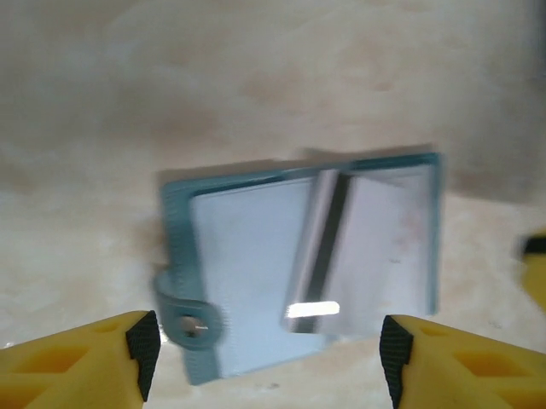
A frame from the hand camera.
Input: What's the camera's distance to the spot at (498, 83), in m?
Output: 0.214
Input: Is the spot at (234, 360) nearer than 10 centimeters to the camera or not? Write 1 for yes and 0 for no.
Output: 0
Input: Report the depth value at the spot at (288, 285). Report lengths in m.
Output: 0.180
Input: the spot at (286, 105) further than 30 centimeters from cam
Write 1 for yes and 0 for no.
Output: 0
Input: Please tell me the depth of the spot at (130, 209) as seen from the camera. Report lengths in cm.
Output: 14.8
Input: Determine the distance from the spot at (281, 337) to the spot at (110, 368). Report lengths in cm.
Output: 13.1
